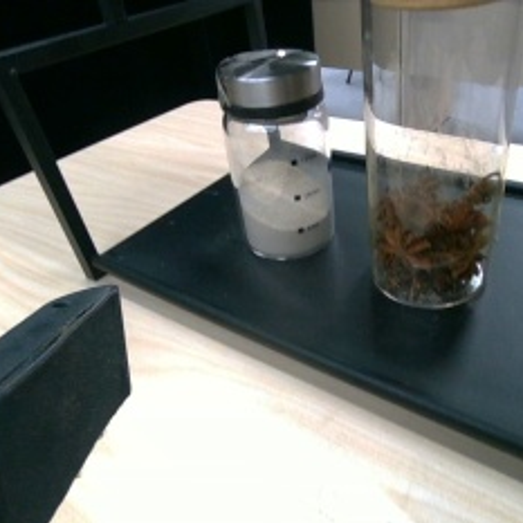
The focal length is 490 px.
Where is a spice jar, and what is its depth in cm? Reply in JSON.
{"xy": [270, 79], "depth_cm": 23.4}
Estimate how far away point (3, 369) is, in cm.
6.4
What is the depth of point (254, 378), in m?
0.236
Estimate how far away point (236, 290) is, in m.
0.280
